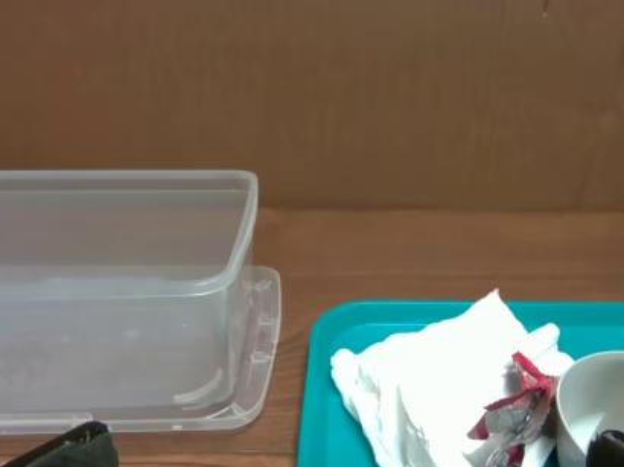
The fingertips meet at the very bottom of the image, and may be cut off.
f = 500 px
Please estimate how far the teal tray seen at (337,457) lies ahead of the gripper tips along its pointing axis. I need it in inches. No need to be exact. Number only.

6

Is the gripper currently to the right of the tub seen at (57,289), so that it must move left?

Yes.

Compute the distance along the gripper's forward axis from the finger tips to the tub seen at (57,289). I need it in inches. No need to be exact. Number only.

6

You're trying to reach the teal tray seen at (337,457). Move left or right?

left

Should the arm shift up or down, in the image from its camera, to be aimed at the teal tray seen at (337,457)?

down

